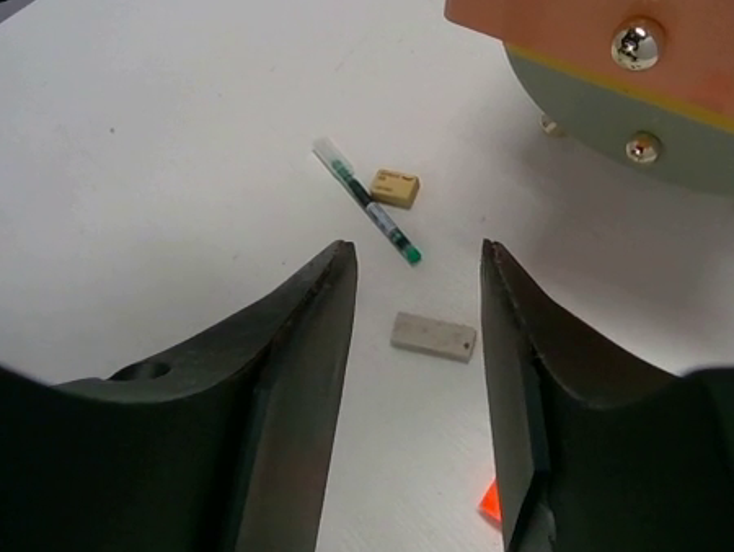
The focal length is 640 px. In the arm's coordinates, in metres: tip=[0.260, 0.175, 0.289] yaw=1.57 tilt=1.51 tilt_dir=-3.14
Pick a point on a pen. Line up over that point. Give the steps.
Pen: at (325, 151)
Spot straight below the gripper: (497, 490)
Error right in the image ≈ -0.130 m
Error up in the image ≈ 0.257 m
Image right, in the arm's axes = (cos(yaw), sin(yaw)) = (cos(1.57), sin(1.57)) = (0.001, 1.000)
Image up, in the arm's axes = (-sin(yaw), cos(yaw)) = (-1.000, 0.001)
Move = error right * image right + error up * image up = -0.130 * (0.001, 1.000) + 0.257 * (-1.000, 0.001) = (-0.257, -0.130) m
New position = tip + move = (0.260, 0.175) + (-0.257, -0.130) = (0.003, 0.045) m
Length of the move = sqrt((-0.257)^2 + (-0.130)^2) = 0.288 m
Lined up before moving (within 0.02 m)? 0.288 >= 0.02, so no
